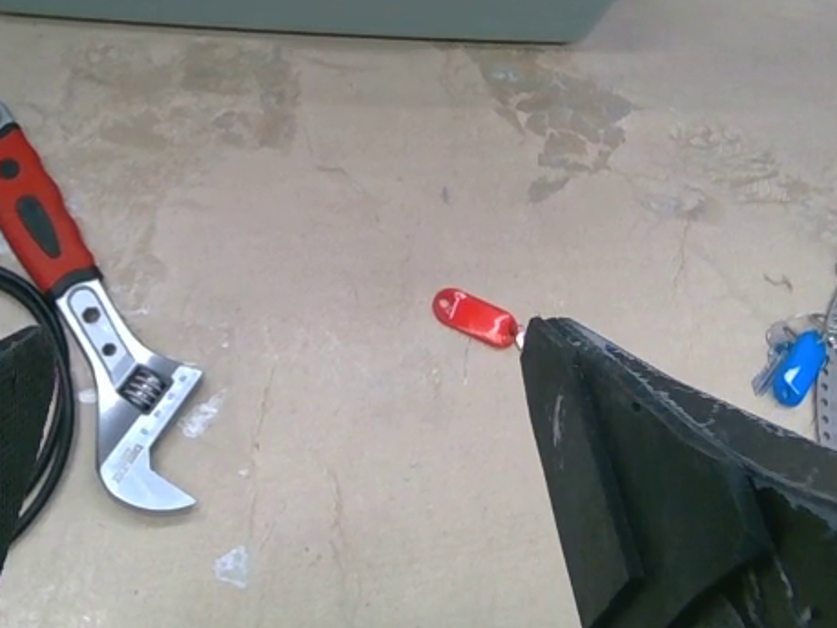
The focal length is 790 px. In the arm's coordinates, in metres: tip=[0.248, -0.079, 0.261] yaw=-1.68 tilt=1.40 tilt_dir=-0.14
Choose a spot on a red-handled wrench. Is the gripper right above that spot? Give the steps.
Red-handled wrench: pixel (144, 386)
Going straight down, the gripper lands at: (244, 541)
Offset right in the image ≈ -0.053 m
Offset up in the image ≈ 0.067 m
Image right, in the arm's axes = (cos(yaw), sin(yaw)) = (cos(-1.68), sin(-1.68)) = (-0.109, -0.994)
Image up, in the arm's axes = (-sin(yaw), cos(yaw)) = (0.994, -0.109)
Move = offset right × image right + offset up × image up = -0.053 × (-0.109, -0.994) + 0.067 × (0.994, -0.109) = (0.072, 0.045) m
Goal = tip + move = (0.248, -0.079) + (0.072, 0.045) = (0.320, -0.034) m
Length of the move = √(0.072² + 0.045²) = 0.085 m
Lined up (within 0.02 m)? 0.085 ≥ 0.02, so no
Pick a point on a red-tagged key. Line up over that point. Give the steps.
Red-tagged key: pixel (467, 313)
Going straight down, the gripper lands at: (244, 541)
Offset right in the image ≈ 0.116 m
Offset up in the image ≈ 0.118 m
Image right, in the arm's axes = (cos(yaw), sin(yaw)) = (cos(-1.68), sin(-1.68)) = (-0.109, -0.994)
Image up, in the arm's axes = (-sin(yaw), cos(yaw)) = (0.994, -0.109)
Move = offset right × image right + offset up × image up = 0.116 × (-0.109, -0.994) + 0.118 × (0.994, -0.109) = (0.105, -0.128) m
Goal = tip + move = (0.248, -0.079) + (0.105, -0.128) = (0.353, -0.207) m
Length of the move = √(0.105² + (-0.128)²) = 0.166 m
Lined up already (within 0.02 m)? 0.166 ≥ 0.02, so no
